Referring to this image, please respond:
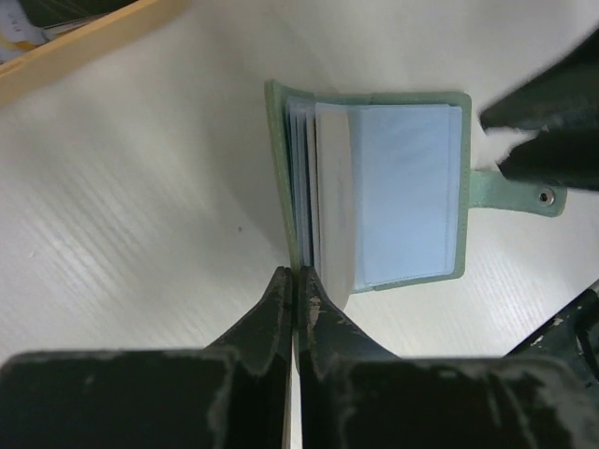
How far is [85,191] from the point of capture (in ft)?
0.571

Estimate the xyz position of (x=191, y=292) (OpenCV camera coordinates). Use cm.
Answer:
(-5.2, 3.3, 19.6)

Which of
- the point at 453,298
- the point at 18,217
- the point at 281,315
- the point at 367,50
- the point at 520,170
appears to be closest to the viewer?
the point at 281,315

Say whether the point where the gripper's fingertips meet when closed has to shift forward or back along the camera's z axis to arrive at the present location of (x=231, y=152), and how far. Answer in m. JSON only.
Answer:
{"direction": "forward", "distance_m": 0.040}

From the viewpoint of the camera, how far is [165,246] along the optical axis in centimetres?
18.8

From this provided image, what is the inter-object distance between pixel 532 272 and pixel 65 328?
267mm

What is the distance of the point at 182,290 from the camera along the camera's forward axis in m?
0.194

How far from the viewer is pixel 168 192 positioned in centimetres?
18.4

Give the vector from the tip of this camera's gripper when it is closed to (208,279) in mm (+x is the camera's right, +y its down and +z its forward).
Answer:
(-43, 8, 48)

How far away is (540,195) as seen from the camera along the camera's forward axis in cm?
24.6

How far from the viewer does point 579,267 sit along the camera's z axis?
27.0cm

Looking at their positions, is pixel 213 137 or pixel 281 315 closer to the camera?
pixel 281 315

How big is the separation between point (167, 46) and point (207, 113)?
0.032 metres

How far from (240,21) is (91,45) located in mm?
65

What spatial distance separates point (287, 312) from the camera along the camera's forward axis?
0.101 m

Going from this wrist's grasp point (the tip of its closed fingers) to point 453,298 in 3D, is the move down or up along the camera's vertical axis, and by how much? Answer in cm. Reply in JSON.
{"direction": "down", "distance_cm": 2.6}

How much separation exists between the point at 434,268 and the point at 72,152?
193mm

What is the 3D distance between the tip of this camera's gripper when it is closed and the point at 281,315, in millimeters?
52

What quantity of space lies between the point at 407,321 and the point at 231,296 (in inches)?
4.15

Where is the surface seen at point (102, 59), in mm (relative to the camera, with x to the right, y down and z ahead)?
(-81, -68, 166)

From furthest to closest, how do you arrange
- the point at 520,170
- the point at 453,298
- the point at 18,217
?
the point at 453,298
the point at 18,217
the point at 520,170

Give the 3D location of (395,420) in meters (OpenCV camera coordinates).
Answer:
(0.007, 0.015, 0.030)

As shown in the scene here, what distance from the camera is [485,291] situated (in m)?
0.249

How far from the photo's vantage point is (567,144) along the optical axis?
4.82 inches

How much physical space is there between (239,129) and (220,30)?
4.3 cm

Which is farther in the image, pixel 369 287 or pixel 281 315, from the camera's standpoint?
pixel 369 287
